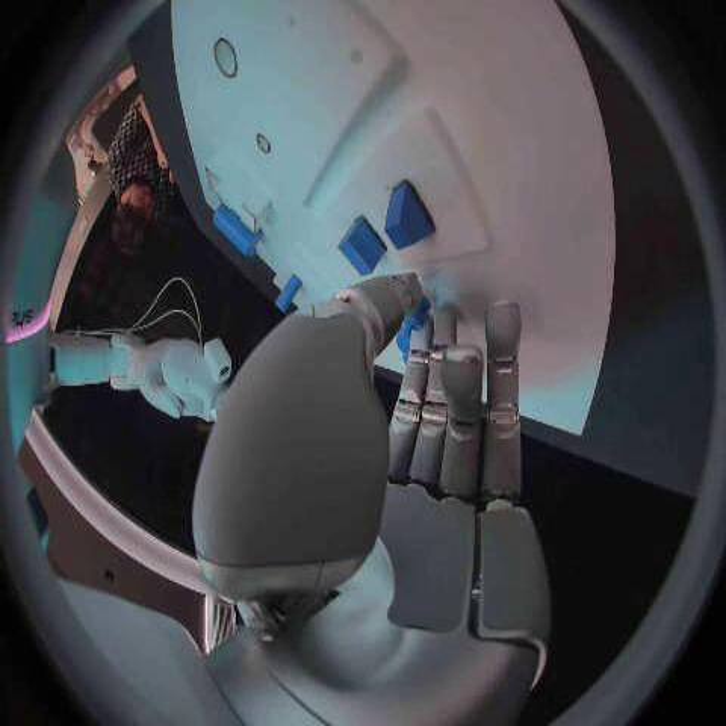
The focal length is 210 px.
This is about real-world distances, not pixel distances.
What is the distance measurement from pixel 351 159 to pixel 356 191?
0.014 meters

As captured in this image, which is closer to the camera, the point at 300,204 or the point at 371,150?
the point at 371,150

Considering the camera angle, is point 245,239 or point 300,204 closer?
point 300,204

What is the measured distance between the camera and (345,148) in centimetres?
7.6

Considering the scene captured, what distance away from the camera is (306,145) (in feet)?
0.267

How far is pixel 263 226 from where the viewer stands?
19.9 cm

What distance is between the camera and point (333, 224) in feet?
0.419

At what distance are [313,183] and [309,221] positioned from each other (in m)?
0.045

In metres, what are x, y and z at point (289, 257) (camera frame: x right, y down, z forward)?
(-0.092, -0.101, 0.227)

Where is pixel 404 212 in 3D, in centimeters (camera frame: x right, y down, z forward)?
(1.5, -4.6, 7.1)

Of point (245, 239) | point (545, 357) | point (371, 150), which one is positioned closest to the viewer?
point (371, 150)

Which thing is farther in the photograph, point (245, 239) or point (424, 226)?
point (245, 239)

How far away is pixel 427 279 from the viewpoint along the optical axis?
0.116 metres

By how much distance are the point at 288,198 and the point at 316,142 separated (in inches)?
2.77

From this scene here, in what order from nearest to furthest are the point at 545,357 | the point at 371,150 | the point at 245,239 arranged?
the point at 371,150 < the point at 545,357 < the point at 245,239

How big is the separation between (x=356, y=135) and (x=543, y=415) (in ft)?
0.710

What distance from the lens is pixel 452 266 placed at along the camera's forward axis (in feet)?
0.317

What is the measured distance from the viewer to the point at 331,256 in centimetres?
16.5

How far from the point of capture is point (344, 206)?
10.6 centimetres

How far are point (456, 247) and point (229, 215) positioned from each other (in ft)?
0.815

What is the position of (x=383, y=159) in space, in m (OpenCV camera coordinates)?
(0.007, -0.067, 0.069)

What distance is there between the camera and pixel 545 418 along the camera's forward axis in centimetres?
14.7
